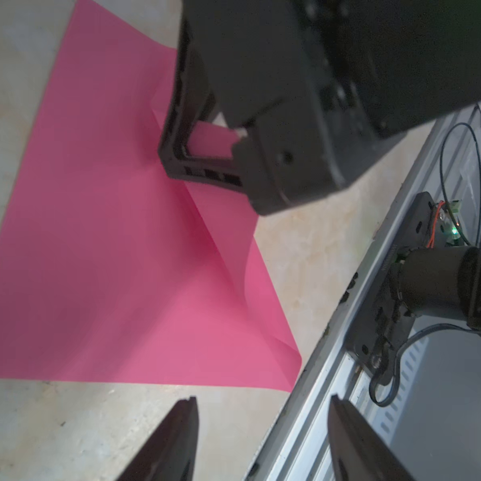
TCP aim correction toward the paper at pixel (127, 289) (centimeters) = left 7.2, up 0.0
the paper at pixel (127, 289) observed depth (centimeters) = 15.3
